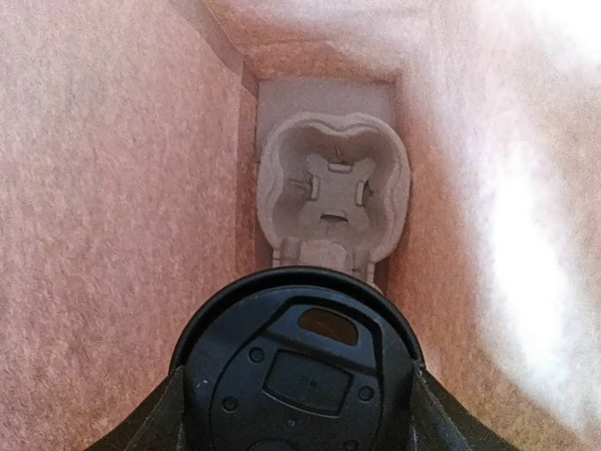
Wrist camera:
> The spot at [195, 400] — depth? [millimeters] Leave out the unit.
75
> How far off is the spot at [231, 378] from whoever took this picture? [millimeters] Leave out the unit.
78
> Where along the depth axis is the spot at [223, 405], counting from the camera? [millimeters] Leave out the unit.
74
> Between the spot at [192, 359] and the spot at [223, 405], how far is it? [millimeters] Leave out the unit.
15
> Where along the depth axis is the spot at [275, 288], counting from the camera? [millimeters] Leave out the unit.
90
